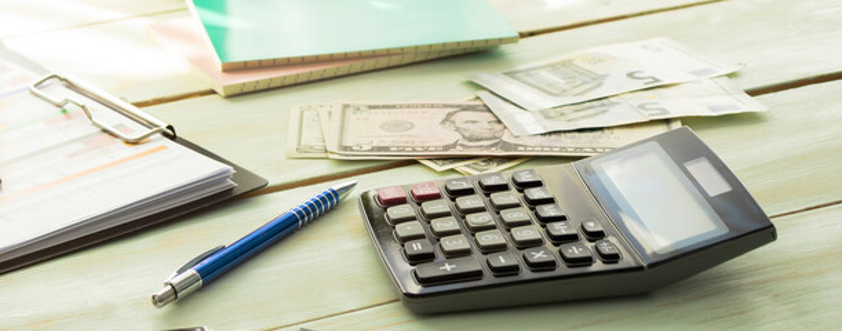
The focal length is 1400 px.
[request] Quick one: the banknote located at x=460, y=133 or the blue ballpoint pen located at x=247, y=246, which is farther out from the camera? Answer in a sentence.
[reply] The banknote sits farther back.
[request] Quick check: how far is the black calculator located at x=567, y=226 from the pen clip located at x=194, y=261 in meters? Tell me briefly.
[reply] Estimated: 0.140 metres.
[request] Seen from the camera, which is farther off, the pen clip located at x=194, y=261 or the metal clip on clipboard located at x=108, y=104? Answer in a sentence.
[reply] It would be the metal clip on clipboard.
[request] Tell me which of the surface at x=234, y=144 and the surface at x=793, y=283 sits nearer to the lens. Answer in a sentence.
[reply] Pretty sure it's the surface at x=793, y=283.
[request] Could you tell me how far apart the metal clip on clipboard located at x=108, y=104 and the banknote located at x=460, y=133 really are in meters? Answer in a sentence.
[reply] They're about 0.162 metres apart.
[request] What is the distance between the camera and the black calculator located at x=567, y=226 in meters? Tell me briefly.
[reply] Somewhere near 0.527 metres.
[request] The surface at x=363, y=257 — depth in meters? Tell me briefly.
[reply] About 0.543 metres.
